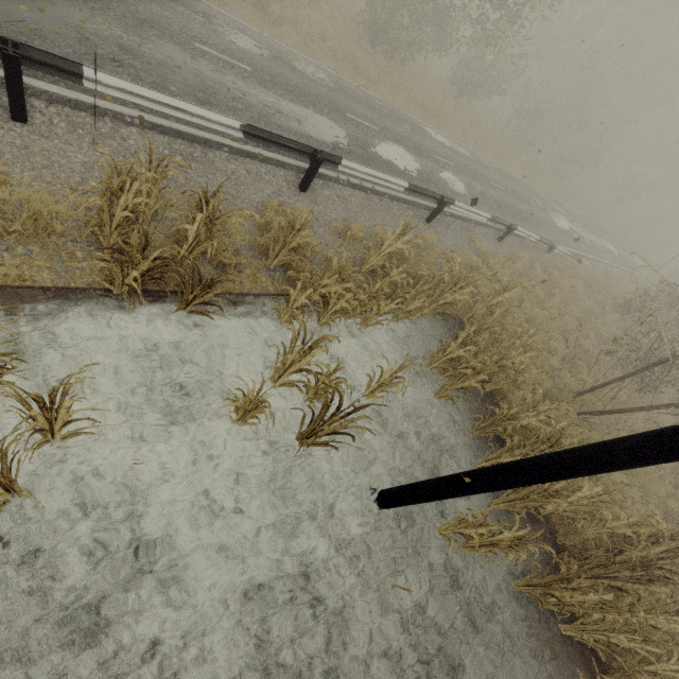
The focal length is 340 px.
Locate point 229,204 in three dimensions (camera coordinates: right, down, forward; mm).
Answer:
(-2144, -2641, 6629)

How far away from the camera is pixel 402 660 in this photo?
4387 mm

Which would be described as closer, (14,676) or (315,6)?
(14,676)

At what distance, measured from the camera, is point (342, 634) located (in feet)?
13.8

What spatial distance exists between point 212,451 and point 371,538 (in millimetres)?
2658

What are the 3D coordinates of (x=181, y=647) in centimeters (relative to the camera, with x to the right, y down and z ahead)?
(-160, 312, 344)

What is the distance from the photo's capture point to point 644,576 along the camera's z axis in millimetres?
5734

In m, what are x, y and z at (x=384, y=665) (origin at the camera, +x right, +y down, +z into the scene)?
(0.56, 4.09, 4.25)

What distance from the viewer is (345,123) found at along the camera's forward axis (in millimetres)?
11328

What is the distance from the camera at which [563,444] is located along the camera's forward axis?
7152mm

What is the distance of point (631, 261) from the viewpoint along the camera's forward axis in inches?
1292

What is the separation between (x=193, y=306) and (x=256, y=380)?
1.47 metres

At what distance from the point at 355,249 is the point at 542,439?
18.2 ft

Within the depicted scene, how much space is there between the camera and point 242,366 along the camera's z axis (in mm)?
5422

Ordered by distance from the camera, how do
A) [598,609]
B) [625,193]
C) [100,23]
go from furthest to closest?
[625,193] → [100,23] → [598,609]

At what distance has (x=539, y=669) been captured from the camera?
17.3 feet

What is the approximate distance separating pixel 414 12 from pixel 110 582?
2648 cm

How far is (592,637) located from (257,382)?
21.6 feet

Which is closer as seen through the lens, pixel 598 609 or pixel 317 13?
pixel 598 609

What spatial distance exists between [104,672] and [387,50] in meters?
27.0

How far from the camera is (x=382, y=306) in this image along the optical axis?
19.7 feet

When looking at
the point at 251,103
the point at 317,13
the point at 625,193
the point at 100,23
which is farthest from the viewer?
the point at 625,193

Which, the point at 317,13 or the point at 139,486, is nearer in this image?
the point at 139,486
